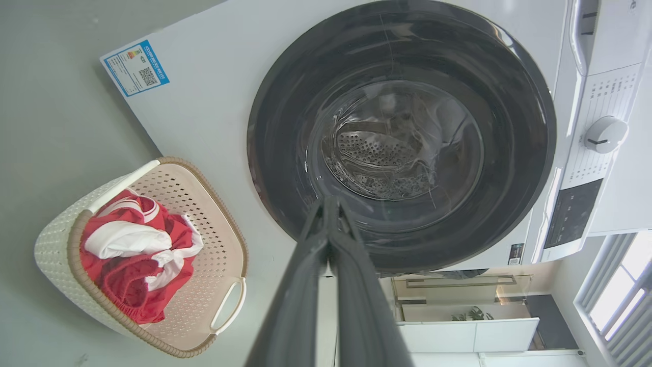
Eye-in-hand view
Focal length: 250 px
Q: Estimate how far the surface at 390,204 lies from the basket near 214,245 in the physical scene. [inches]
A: It comes to 15.0 in.
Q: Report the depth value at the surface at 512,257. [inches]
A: It's about 20.7 in away.
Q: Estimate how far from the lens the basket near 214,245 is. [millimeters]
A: The camera is 516 mm from the basket near 214,245.
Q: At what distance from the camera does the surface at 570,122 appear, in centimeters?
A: 36.9 cm or so.
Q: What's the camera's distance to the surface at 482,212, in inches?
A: Around 17.2 in.
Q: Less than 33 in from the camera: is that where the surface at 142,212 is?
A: yes
